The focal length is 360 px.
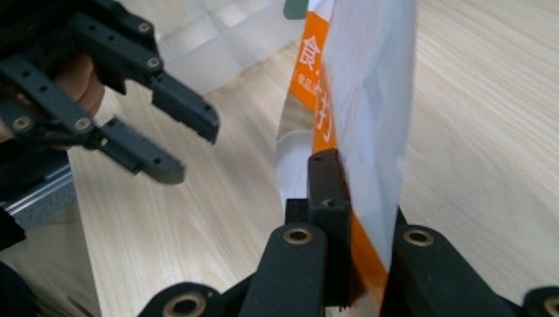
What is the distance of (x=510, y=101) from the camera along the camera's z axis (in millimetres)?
238

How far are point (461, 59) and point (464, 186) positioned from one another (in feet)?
0.38

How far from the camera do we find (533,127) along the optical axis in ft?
0.73

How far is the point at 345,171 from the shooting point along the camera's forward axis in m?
0.09

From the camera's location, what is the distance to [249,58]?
1.041 ft

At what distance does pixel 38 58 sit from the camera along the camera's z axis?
0.18m

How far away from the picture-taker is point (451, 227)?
0.20 meters

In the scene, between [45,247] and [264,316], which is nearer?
[264,316]

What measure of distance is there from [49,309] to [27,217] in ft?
3.36

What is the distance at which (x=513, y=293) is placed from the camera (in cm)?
17.6

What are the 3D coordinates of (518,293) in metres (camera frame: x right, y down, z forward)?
(0.123, 0.069, 0.175)

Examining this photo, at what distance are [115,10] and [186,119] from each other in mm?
69

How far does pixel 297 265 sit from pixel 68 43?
188mm

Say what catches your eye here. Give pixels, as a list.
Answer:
- orange-and-white pouch (364, 78)

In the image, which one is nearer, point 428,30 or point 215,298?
point 215,298

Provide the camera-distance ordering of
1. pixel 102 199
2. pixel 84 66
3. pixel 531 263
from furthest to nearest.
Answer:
pixel 102 199 → pixel 84 66 → pixel 531 263

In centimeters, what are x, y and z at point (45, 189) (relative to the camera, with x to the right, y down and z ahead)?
(-78.6, 10.4, 124.5)

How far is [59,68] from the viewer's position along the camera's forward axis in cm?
20.1
